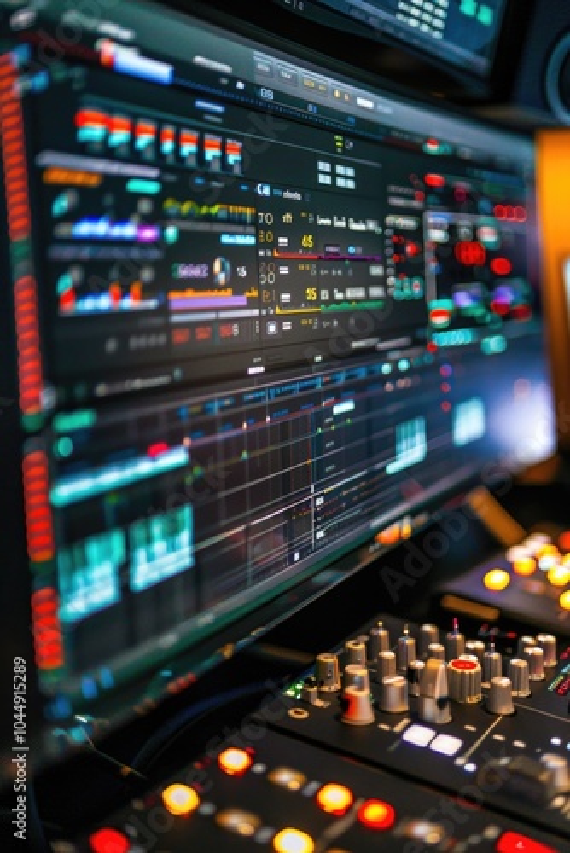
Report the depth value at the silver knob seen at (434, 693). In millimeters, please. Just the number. 484
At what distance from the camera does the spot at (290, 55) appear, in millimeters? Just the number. 503
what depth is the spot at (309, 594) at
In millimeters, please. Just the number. 520
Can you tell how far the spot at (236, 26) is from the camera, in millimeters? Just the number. 473
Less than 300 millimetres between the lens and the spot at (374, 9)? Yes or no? No
